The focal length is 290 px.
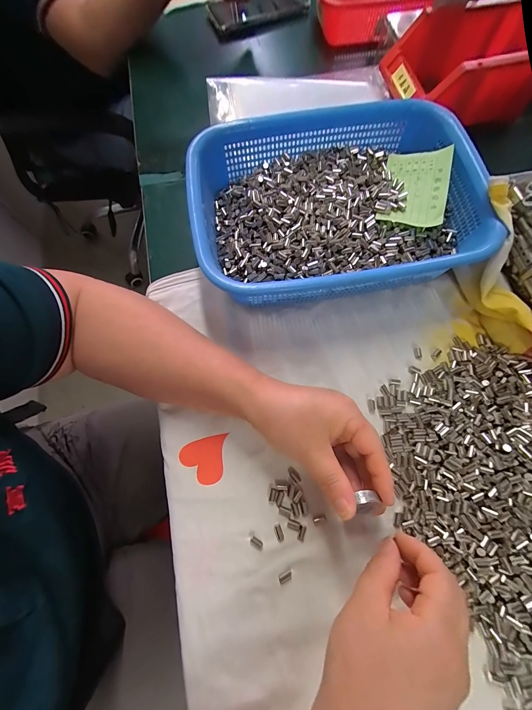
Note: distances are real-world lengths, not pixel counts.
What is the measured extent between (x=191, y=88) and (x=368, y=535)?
762 mm

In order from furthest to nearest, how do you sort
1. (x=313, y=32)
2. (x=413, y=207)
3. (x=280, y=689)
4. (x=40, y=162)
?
(x=40, y=162) → (x=313, y=32) → (x=413, y=207) → (x=280, y=689)

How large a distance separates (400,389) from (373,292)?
0.352ft

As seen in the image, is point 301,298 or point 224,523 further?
point 301,298

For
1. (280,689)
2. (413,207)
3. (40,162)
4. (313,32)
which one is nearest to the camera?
(280,689)

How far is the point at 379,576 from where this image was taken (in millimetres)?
195

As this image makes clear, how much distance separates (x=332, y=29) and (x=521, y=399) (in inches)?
23.96

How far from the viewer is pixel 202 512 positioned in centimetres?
25.5

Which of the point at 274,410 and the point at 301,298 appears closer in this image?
the point at 274,410

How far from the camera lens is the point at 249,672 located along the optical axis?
0.221 metres

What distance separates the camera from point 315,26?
51.8cm

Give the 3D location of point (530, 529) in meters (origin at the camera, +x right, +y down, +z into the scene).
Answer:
(0.213, 0.140, 0.230)

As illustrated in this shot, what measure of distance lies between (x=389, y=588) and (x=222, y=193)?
15.64 inches

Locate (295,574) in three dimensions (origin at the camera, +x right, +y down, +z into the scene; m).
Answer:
(0.025, 0.185, 0.242)

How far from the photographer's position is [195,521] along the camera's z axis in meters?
0.252

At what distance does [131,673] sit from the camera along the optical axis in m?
0.352

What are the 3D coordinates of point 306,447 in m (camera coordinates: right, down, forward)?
(0.030, 0.068, 0.211)

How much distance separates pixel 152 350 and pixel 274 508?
176 mm

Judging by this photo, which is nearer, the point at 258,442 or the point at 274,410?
the point at 274,410

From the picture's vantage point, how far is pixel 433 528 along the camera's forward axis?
24.5cm

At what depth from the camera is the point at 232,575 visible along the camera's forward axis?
24.1 cm

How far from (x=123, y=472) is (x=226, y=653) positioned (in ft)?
0.845

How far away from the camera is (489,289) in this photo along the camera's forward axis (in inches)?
10.79
